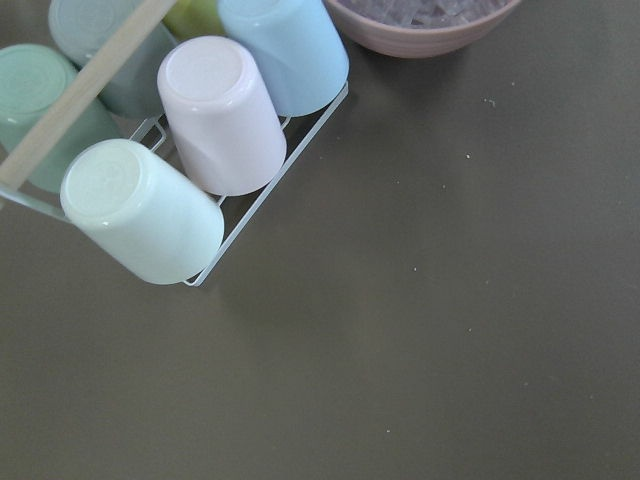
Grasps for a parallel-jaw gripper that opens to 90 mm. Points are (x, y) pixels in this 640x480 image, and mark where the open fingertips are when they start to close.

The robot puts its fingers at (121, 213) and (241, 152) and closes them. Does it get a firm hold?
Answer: No

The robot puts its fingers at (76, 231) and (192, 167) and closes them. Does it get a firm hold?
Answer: Yes

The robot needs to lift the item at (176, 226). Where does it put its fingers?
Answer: [[79, 236], [192, 166]]

